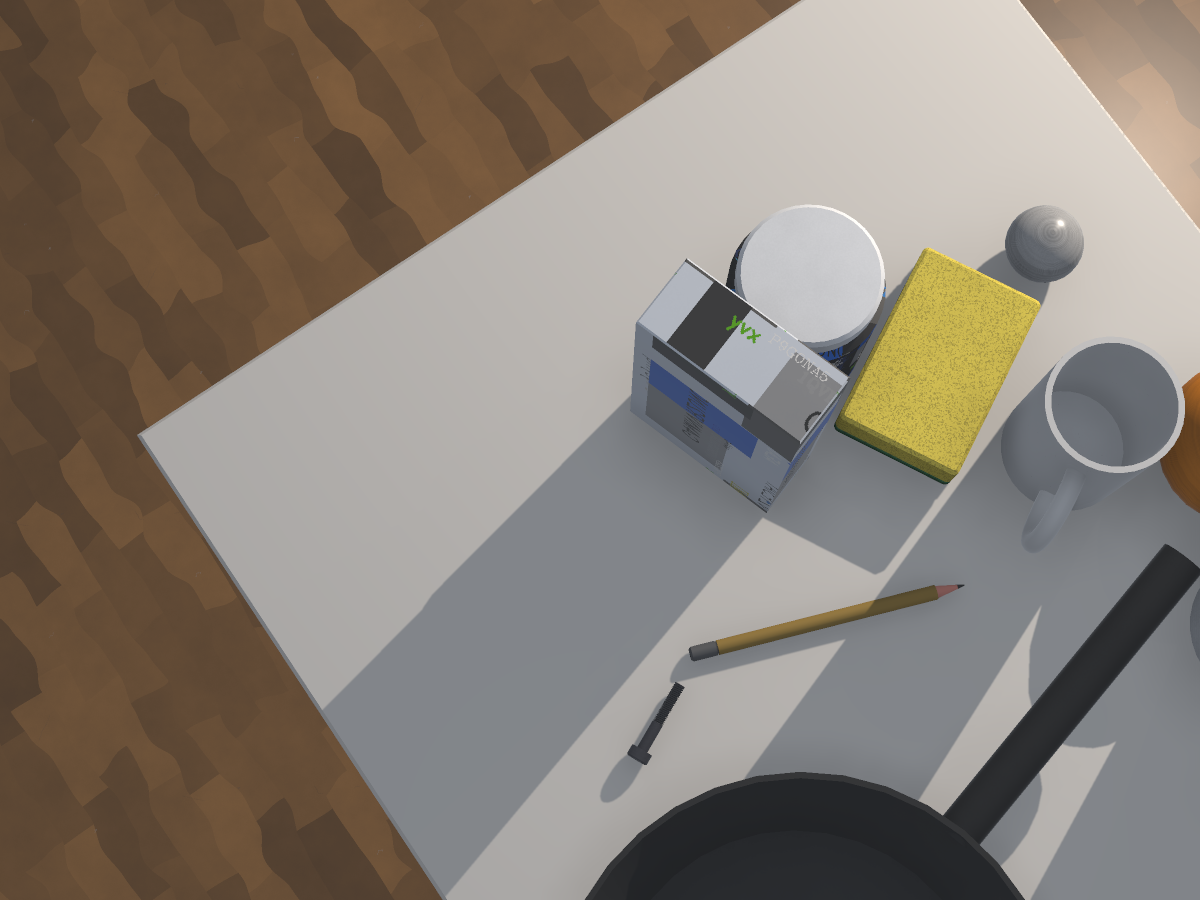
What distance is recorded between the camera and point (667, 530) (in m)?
1.000

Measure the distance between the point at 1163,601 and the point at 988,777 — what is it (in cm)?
11.7

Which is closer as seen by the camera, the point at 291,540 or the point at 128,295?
the point at 291,540

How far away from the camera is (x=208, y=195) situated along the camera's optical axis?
196.7 cm

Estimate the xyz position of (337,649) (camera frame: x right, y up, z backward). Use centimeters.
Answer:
(-13.3, -10.1, -98.8)

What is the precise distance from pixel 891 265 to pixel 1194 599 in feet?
0.756

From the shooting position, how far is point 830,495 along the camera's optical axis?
1004 mm

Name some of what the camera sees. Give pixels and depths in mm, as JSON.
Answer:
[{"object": "mug", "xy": [1099, 420], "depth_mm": 1008}, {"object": "sponge", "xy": [937, 366], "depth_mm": 987}]

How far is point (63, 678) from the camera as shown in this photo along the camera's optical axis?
1.870 metres

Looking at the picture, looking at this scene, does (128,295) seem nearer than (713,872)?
No

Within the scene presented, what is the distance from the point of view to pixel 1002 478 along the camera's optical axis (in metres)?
1.006

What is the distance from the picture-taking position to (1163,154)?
1.975 metres

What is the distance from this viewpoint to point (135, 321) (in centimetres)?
194.1

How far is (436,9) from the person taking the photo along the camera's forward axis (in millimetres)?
2007

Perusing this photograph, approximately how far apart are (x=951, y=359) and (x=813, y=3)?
0.712 ft

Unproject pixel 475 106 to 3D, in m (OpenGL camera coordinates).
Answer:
(-0.126, 0.349, -1.986)

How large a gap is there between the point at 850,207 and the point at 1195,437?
0.217 m

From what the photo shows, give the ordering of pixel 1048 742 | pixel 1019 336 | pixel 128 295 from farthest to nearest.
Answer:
pixel 128 295
pixel 1019 336
pixel 1048 742
